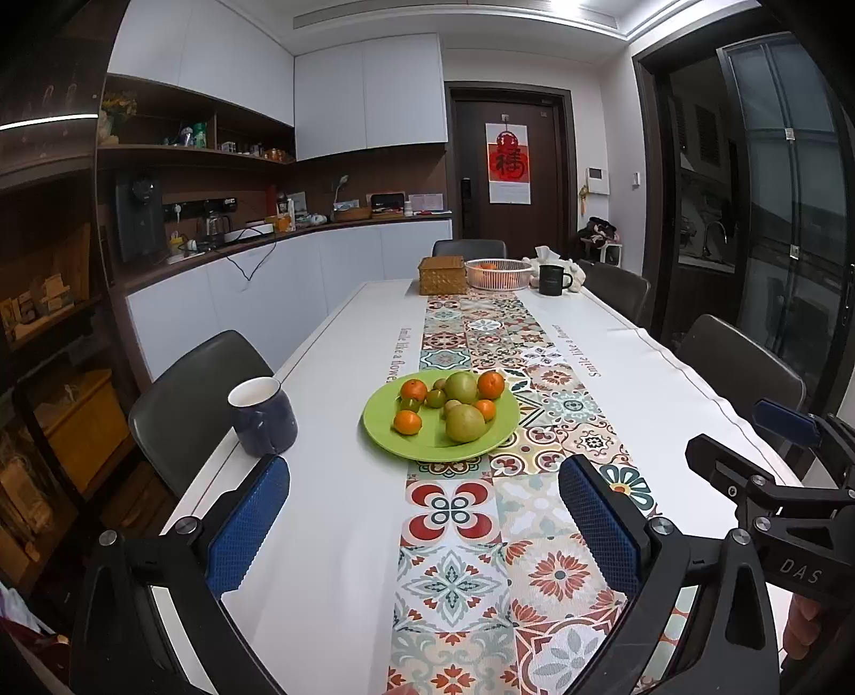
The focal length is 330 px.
Query: Suppose the navy mug @ (262, 414) leans over sideways onto the black mug @ (550, 285). Which side of the navy mug @ (262, 414) should be propped, right or left, camera's view?
Result: Right.
Query: Does the black mug @ (550, 285) fail to be nearer the lens than the large yellow-green round fruit @ (464, 421)?
Result: Yes.
Query: Suppose the picture is mirrored left-to-right. Is the navy mug @ (262, 414) then to the right or left of the large yellow-green round fruit @ (464, 421)?
Result: Right.
